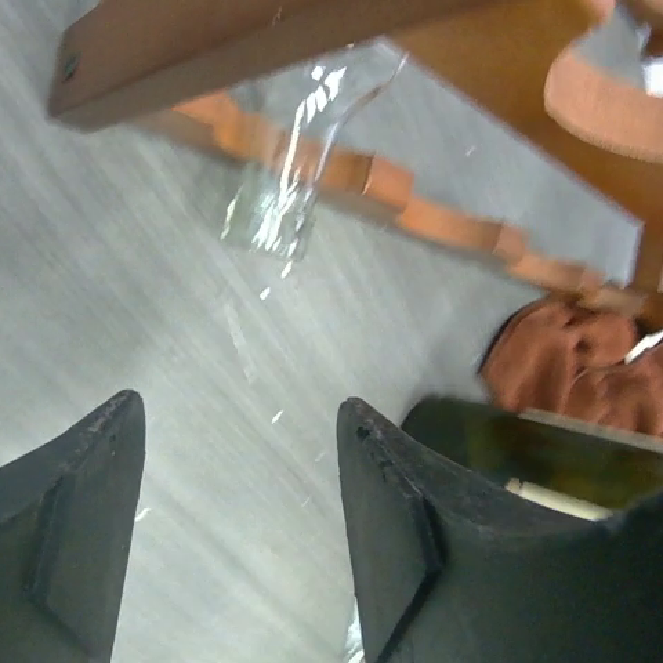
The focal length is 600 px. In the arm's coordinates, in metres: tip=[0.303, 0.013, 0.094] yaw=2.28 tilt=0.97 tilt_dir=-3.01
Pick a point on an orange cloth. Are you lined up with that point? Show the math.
Orange cloth: at (555, 369)
Spot straight below the gripper: (100, 366)
Gap right in the picture ≈ 0.287 m
Gap up in the picture ≈ -0.026 m
Picture right, in the arm's axes = (cos(yaw), sin(yaw)) = (cos(2.28), sin(2.28)) = (-0.651, 0.759)
Picture up, in the arm's axes = (-sin(yaw), cos(yaw)) = (-0.759, -0.651)
Move = gap right × picture right + gap up × picture up = 0.287 × (-0.651, 0.759) + (-0.026) × (-0.759, -0.651) = (-0.167, 0.235) m
New position = tip + move = (0.303, 0.013) + (-0.167, 0.235) = (0.136, 0.248) m
Distance to move = √((-0.167)² + 0.235²) = 0.288 m
Lined up (within 0.02 m)? 0.288 ≥ 0.02, so no
